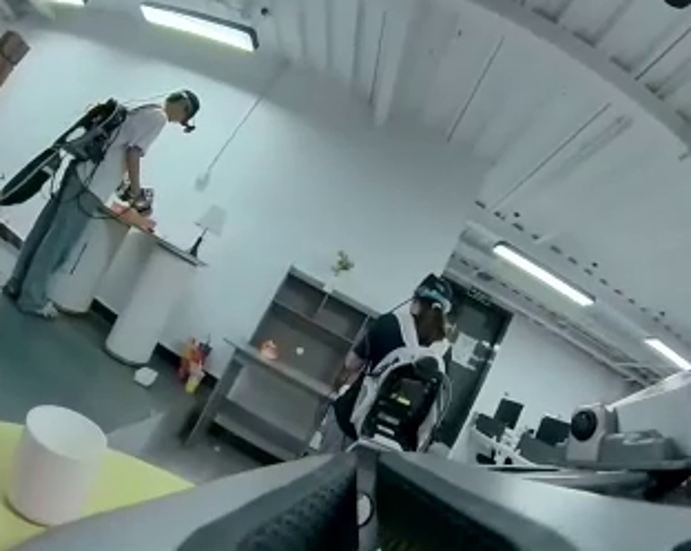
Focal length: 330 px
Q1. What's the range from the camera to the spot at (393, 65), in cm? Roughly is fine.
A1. ~190 centimeters.

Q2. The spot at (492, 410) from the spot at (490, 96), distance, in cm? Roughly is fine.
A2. ~372 centimeters.

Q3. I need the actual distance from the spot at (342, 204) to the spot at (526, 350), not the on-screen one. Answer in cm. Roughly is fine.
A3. ~334 centimeters.

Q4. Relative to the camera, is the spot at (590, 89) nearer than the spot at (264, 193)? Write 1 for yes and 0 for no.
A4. 1

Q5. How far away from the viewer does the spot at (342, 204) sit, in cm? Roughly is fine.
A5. ~241 centimeters.

